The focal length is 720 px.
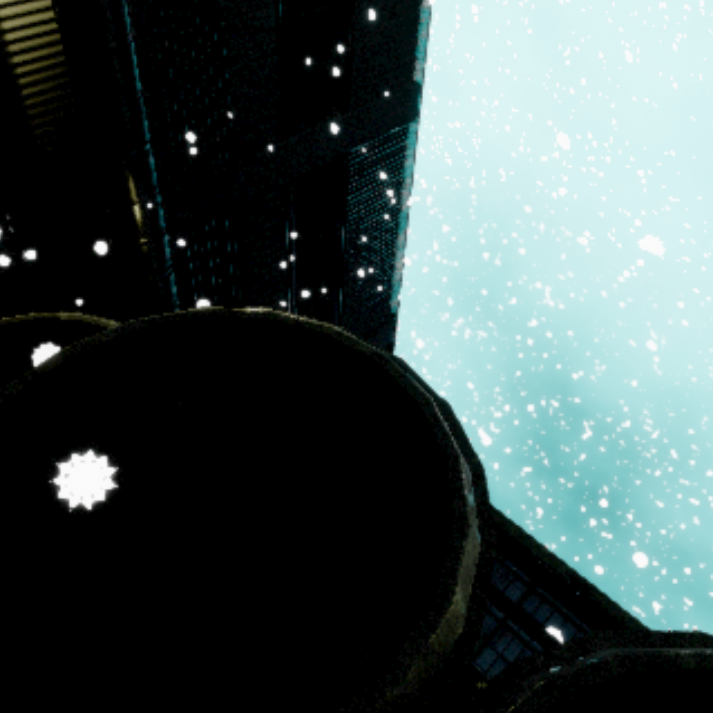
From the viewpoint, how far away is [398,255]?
21073mm

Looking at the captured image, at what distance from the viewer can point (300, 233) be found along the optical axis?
57.4ft

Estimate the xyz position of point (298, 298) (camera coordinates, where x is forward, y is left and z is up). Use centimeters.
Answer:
(1896, 151, 158)

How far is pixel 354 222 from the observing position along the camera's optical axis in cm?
1866

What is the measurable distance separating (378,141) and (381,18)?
3.09 metres

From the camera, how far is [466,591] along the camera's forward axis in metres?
2.41

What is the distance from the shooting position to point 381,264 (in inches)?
819

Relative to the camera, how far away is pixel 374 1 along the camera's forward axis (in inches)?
580

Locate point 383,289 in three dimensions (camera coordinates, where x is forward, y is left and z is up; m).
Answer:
(21.69, -0.85, 2.09)

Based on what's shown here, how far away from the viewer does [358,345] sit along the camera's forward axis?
121 inches

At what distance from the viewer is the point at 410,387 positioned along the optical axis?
2.92m

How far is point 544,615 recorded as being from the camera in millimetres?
9960

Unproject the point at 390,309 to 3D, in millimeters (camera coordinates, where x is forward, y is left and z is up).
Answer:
(22702, -1100, 1547)
